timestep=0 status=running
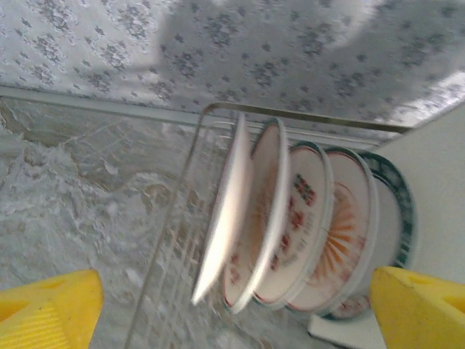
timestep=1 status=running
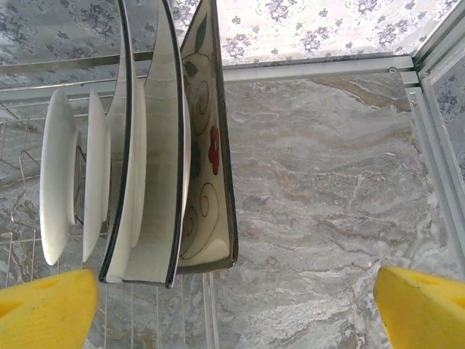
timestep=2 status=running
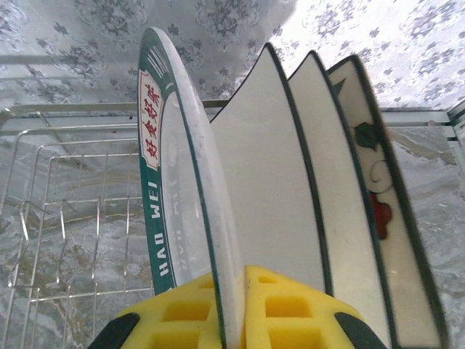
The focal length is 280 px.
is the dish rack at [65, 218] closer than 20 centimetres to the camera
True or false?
False.
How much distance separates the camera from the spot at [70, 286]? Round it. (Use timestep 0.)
~8 centimetres.
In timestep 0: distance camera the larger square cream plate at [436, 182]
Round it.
~25 centimetres.
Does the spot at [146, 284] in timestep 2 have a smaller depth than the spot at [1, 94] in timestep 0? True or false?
True.
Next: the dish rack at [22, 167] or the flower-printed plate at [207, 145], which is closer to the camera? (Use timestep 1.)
The flower-printed plate.
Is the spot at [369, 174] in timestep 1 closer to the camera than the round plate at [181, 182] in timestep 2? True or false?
False.
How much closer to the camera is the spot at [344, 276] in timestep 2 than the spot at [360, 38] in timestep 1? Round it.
25 centimetres.
